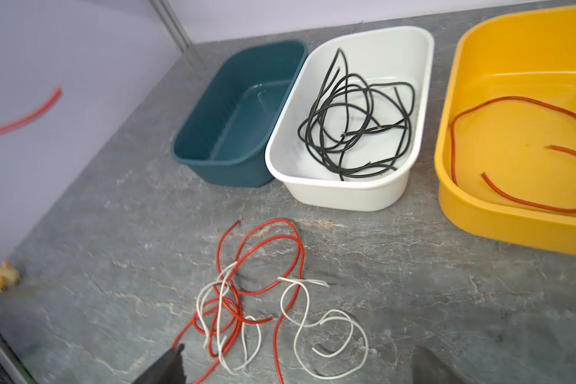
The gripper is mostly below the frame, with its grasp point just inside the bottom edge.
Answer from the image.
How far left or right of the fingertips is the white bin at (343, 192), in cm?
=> Right 4.8 centimeters
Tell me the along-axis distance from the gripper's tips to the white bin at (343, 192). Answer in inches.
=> ~6.8 inches
